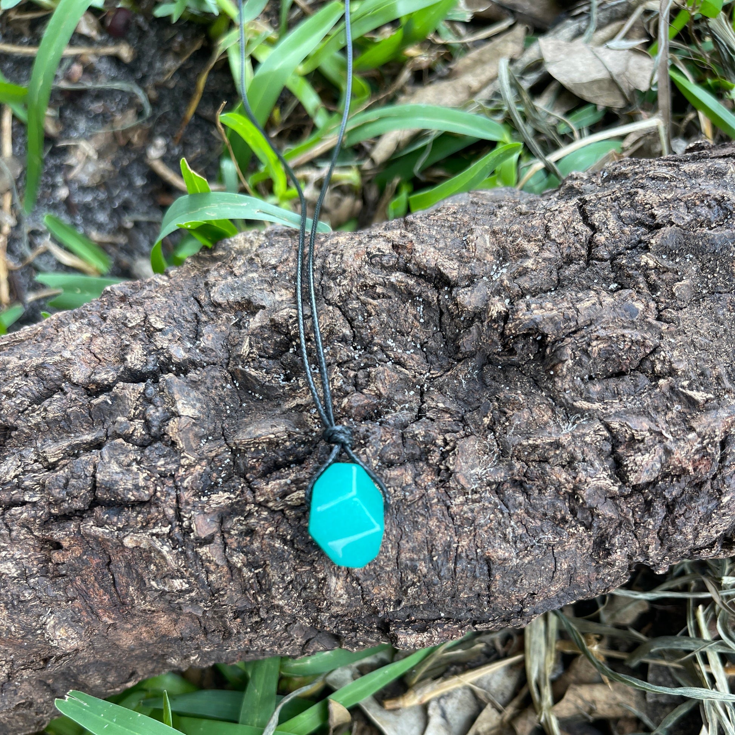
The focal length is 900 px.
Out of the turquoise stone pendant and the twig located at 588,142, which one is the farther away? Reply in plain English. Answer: It would be the twig.
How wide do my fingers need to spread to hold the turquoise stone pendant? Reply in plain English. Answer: 1.5 centimeters wide.
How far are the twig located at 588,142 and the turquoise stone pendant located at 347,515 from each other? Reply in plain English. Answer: My estimate is 14.6 centimeters.
